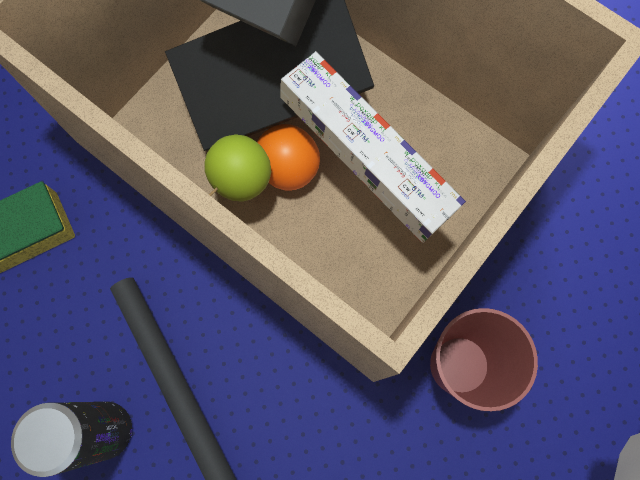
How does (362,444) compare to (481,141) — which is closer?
(362,444)

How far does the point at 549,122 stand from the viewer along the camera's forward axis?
0.58 m

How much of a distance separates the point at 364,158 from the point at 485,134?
20.4 centimetres

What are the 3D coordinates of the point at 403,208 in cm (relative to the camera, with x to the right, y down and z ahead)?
(6.9, -2.6, 51.6)

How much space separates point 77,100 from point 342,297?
307 millimetres

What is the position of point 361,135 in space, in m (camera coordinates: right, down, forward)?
(0.035, -0.087, 0.521)

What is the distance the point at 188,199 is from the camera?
0.42m

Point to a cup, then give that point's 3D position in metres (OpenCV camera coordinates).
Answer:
(485, 360), at (0.160, 0.116, 0.601)

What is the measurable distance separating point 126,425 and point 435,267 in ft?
1.08

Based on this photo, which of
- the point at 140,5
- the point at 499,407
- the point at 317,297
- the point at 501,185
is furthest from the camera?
the point at 501,185

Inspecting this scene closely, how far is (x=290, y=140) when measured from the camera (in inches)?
23.22

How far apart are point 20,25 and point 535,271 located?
51.1 cm

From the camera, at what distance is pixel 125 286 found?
60.1cm

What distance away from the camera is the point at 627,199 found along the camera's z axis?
0.64 meters

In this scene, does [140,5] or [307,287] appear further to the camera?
[140,5]

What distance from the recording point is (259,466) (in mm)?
583

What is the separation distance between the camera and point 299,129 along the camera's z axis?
0.60 meters

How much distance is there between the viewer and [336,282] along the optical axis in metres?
0.62
